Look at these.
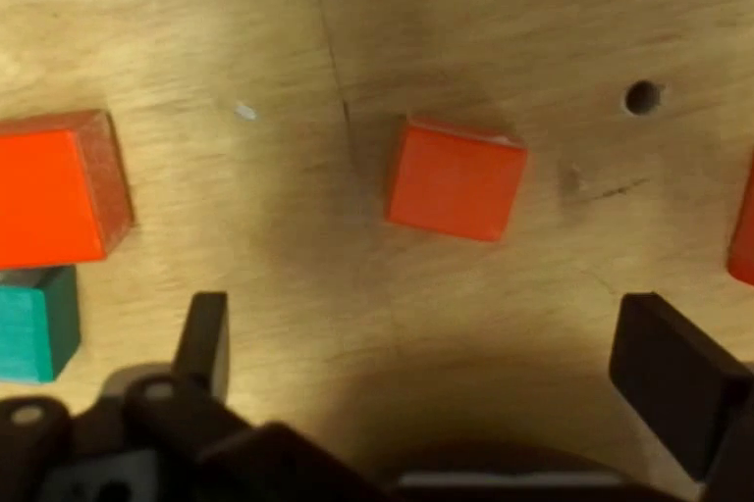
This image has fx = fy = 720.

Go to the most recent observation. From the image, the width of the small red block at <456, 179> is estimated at 0.034 metres.
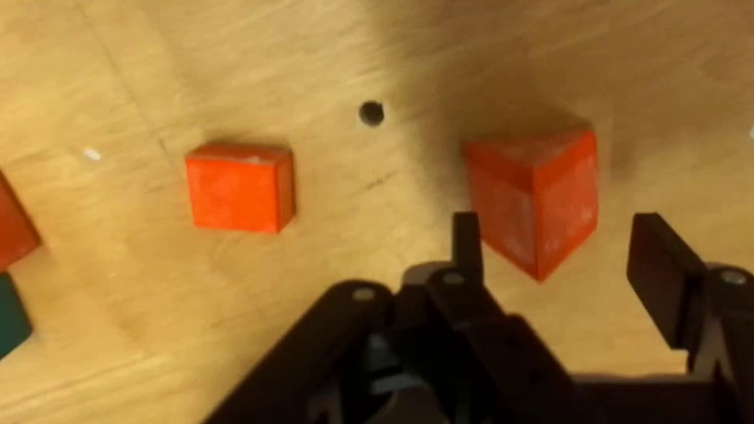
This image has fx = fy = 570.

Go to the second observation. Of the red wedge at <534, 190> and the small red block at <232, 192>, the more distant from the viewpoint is the small red block.
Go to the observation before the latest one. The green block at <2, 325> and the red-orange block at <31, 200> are 0.043 metres apart.
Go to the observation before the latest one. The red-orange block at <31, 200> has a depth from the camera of 0.194 metres.
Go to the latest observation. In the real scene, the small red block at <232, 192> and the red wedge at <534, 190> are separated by 0.107 metres, point to point.
